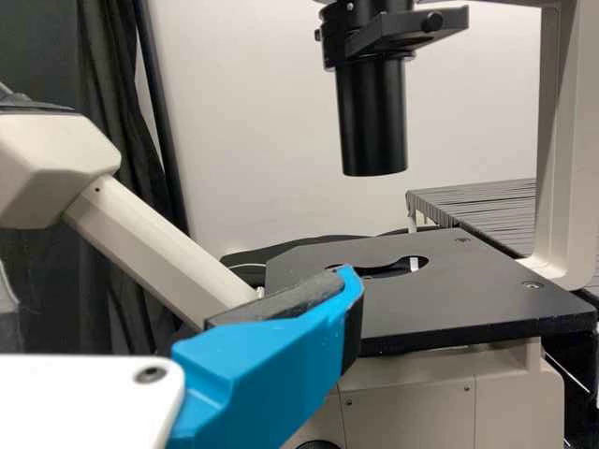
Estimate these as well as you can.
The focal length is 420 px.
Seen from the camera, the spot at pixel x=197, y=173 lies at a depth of 116 centimeters.
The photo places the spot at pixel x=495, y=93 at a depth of 107 centimeters.
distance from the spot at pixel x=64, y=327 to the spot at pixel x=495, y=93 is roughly 123 centimeters
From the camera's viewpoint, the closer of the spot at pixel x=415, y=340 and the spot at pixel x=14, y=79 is the spot at pixel x=415, y=340.
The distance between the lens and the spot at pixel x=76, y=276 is 105 centimeters.
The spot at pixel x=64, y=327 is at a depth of 106 centimeters.
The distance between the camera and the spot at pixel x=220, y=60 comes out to 109 centimeters.
